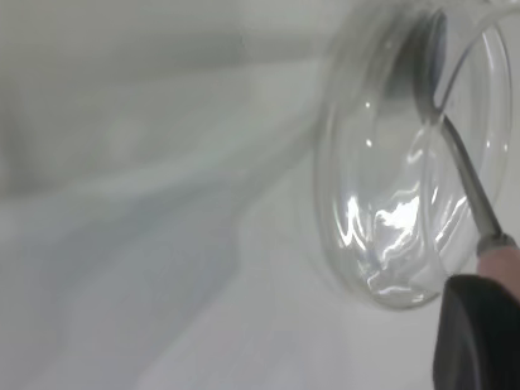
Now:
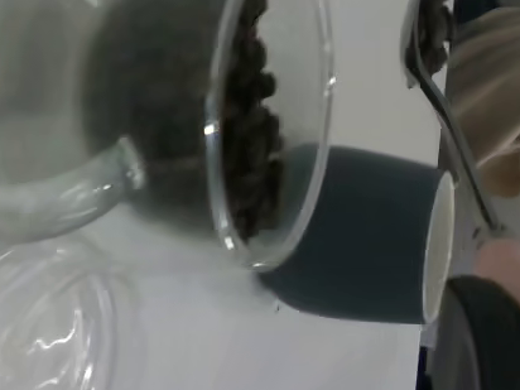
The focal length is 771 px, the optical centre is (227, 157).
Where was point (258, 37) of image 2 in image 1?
out of view
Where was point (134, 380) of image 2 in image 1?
[505, 192]
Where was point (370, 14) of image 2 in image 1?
out of view
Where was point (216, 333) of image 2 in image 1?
out of view
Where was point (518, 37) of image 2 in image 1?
out of view
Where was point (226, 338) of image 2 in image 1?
out of view
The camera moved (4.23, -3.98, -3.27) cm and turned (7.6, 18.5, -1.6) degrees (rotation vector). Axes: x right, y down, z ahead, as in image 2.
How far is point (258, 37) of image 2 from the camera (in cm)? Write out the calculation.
Same point in image 1: out of view, so can't triangulate
Estimated depth ≈ 22.0 cm
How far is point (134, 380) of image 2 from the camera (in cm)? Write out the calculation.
Same point in image 1: (505, 192)
Lens distortion: small
Corrected for the turn = (505, 192) rotated by (-7.6, -18.5, 1.6) degrees = (244, 295)
Parallax in x = 244 - 134 = 110 px
Pixels from centre = 244 - 227 = 17 px
Depth = (focal length · move right - pixels from centre · move ahead) / parallax = (771 · 4.23 - 17 · (-3.27)) / 110 = (3261.33 - (-55.59)) / 110 = 3316.92 / 110 = 30.2 cm
